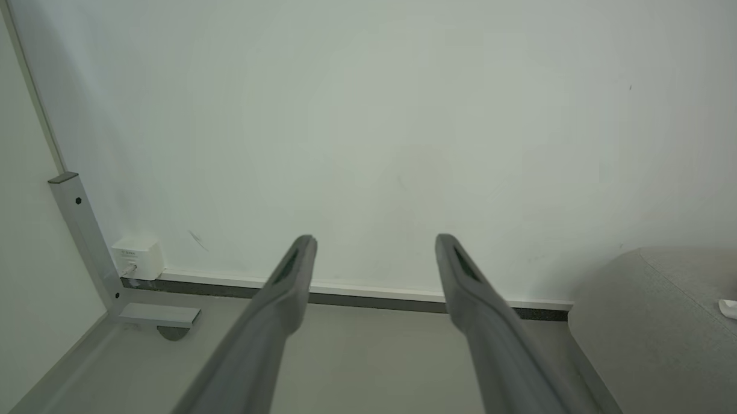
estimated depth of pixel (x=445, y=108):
57.0 cm
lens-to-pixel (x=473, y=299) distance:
7.7 cm
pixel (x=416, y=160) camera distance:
61.5 cm
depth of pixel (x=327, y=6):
50.1 cm
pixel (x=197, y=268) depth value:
74.3 cm
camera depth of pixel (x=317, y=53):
53.2 cm
